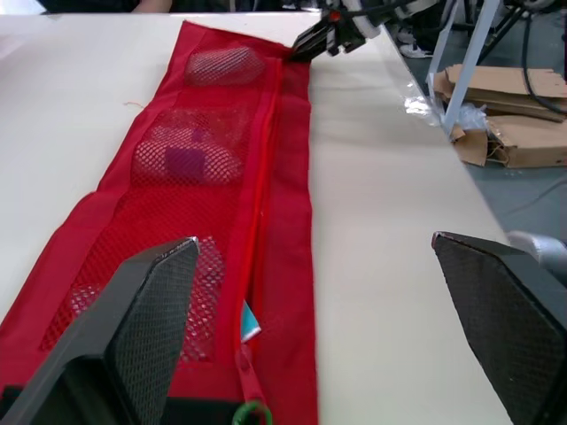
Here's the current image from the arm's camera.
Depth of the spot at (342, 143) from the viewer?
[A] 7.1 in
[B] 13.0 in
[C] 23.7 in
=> B
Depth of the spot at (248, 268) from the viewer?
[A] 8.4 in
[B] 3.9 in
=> A
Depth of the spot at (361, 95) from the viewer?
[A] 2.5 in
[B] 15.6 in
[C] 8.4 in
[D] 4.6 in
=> B
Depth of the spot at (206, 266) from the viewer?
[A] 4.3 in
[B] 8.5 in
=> B
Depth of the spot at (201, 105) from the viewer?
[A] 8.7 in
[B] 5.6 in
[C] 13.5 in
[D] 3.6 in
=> C
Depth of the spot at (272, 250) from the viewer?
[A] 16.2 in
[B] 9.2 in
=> B
